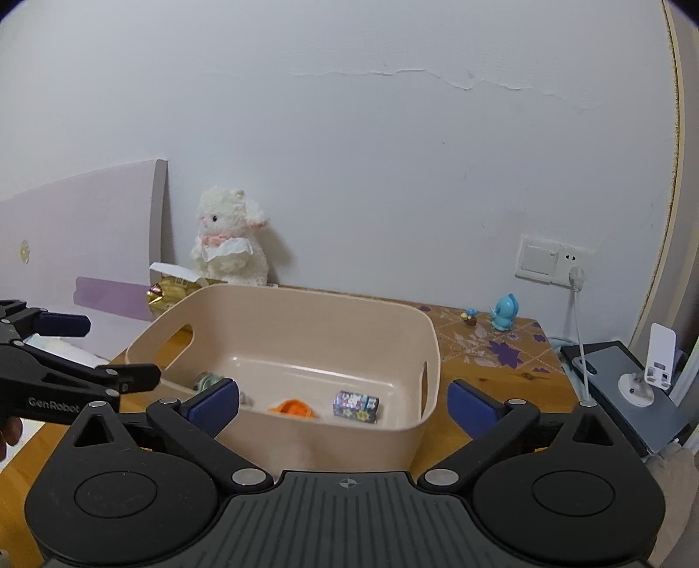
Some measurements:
Can you tell how far the point at (420,339) is from the camera (metres)? Tell me briefly.
=> Estimated at 0.375 m.
Can you tell how far the point at (449,197) is from the camera (metres)? Tell me briefly.
=> Estimated at 0.571 m.
Can you tell how far the point at (565,409) is from the camera (metres)? Tell me briefly.
=> Estimated at 0.385 m.
Can you tell how far the point at (185,119) is from the camera (metres)? Tell me briefly.
=> Estimated at 0.575 m.
Can you tell how far the point at (400,536) is from the camera (metres)? Tell me briefly.
=> Estimated at 0.042 m.
Can you tell how far the point at (325,51) is from the camera (metres)? Tell me briefly.
=> Estimated at 0.478 m.
Tell me the distance from the viewpoint to the point at (115,313). Give it in metres. Tell me briefly.
=> Depth: 0.710 m.
